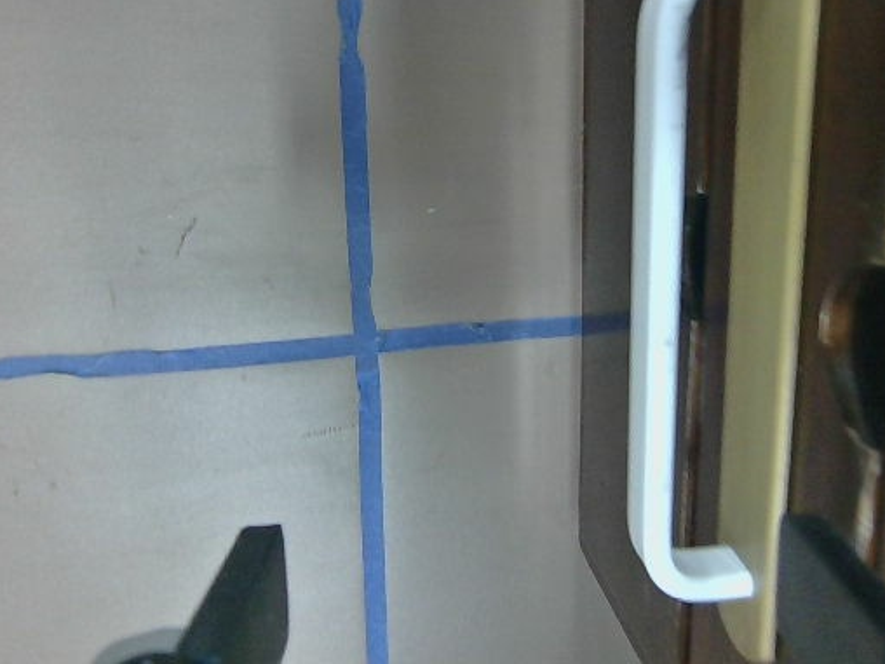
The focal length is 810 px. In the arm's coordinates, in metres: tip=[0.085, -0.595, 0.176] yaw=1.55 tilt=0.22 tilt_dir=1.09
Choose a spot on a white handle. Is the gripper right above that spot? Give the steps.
White handle: at (695, 575)
Spot straight below the gripper: (406, 292)
Gap right in the picture: about 0.059 m
Gap up in the picture: about -0.045 m
Picture right, in the arm's axes = (cos(yaw), sin(yaw)) = (cos(1.55), sin(1.55)) = (0.021, 1.000)
Picture up, in the arm's axes = (-sin(yaw), cos(yaw)) = (-1.000, 0.021)
Move = gap right * picture right + gap up * picture up = 0.059 * (0.021, 1.000) + (-0.045) * (-1.000, 0.021) = (0.046, 0.058) m
New position = tip + move = (0.085, -0.595) + (0.046, 0.058) = (0.131, -0.537) m
Distance to move = sqrt(0.046^2 + 0.058^2) = 0.074 m
Lined up (within 0.02 m)? 0.074 >= 0.02, so no
